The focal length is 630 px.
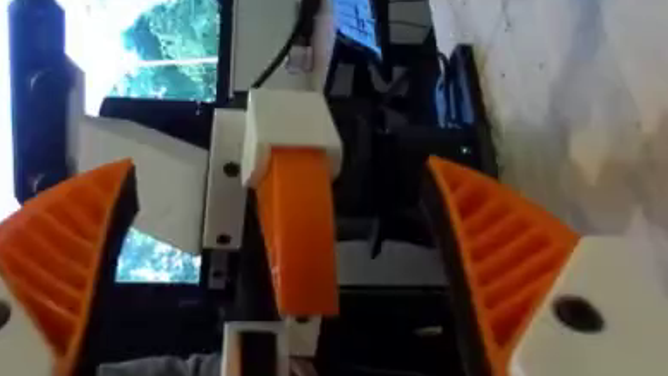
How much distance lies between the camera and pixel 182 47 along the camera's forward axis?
113.73 inches

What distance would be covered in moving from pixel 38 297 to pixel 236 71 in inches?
107.60

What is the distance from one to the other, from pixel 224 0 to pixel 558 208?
2728 mm

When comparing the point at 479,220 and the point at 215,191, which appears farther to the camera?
the point at 215,191

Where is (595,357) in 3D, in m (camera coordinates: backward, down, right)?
(-0.105, 0.026, 0.040)

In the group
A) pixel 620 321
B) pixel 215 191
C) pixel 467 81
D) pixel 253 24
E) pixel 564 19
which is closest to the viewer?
pixel 620 321

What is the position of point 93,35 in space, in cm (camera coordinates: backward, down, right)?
(-286.7, -73.2, -115.3)

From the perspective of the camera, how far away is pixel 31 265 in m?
0.121

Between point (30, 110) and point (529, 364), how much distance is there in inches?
11.54

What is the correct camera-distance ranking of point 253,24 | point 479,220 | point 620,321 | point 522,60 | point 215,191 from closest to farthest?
point 620,321, point 479,220, point 215,191, point 522,60, point 253,24

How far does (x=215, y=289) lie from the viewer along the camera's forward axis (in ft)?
1.040

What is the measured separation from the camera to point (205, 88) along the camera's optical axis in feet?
9.392

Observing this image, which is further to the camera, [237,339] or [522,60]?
[522,60]

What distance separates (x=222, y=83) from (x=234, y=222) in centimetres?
258.8

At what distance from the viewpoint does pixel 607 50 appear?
326 millimetres

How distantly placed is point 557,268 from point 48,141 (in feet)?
0.927

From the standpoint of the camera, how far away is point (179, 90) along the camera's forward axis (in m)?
2.853

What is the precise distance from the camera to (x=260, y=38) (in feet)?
9.210

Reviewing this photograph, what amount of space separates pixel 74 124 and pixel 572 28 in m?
0.280

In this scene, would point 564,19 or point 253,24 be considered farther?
point 253,24

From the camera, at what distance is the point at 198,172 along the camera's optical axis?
0.301 metres

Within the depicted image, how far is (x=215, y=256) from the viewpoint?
30.4cm

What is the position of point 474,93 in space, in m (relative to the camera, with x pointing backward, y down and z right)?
(-0.486, -0.072, 0.105)
